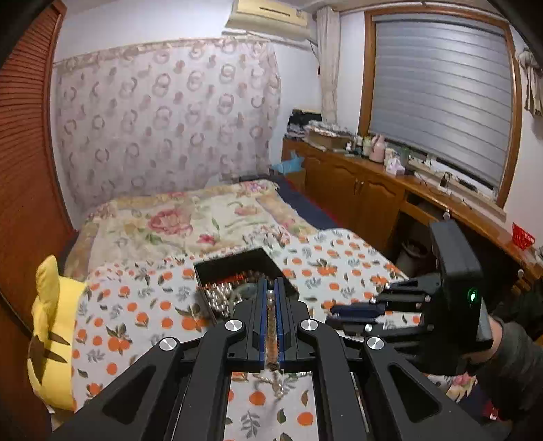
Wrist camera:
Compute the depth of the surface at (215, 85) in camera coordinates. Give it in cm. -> 169.0 centimeters
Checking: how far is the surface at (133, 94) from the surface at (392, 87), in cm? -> 234.1 centimeters
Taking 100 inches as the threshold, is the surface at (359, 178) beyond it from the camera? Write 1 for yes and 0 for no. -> 0
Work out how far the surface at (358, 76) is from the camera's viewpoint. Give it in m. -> 1.641 meters
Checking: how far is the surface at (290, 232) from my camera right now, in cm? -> 101.7 centimeters
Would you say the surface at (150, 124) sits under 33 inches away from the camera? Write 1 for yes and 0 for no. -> 0
